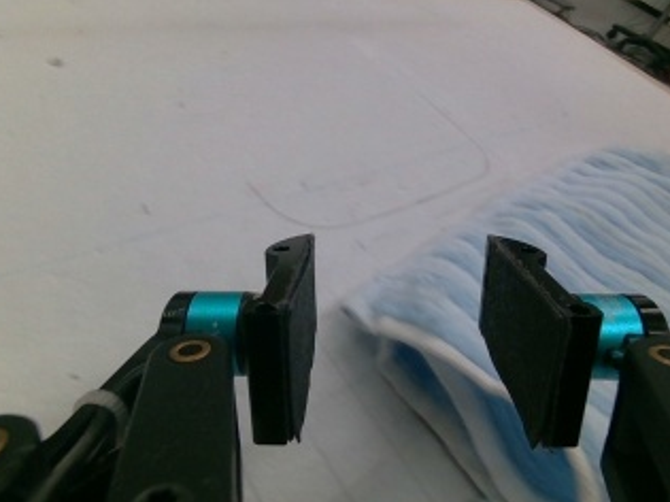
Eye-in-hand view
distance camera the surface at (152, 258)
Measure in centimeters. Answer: About 15.9cm.
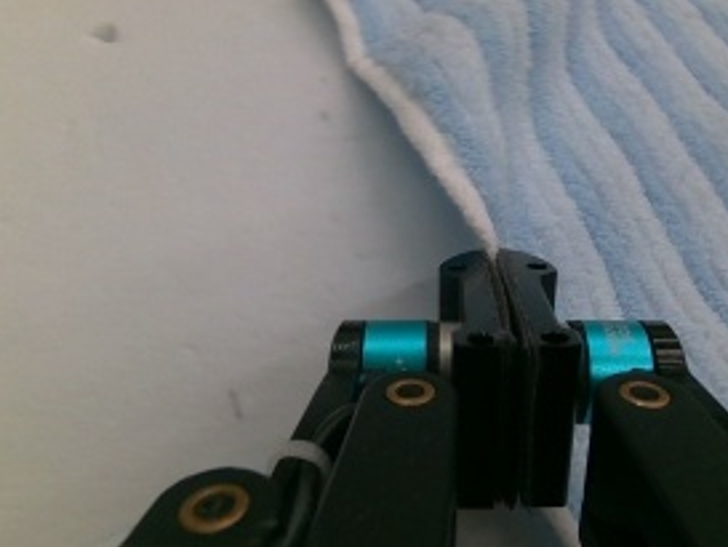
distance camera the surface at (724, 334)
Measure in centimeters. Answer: About 10.0cm.
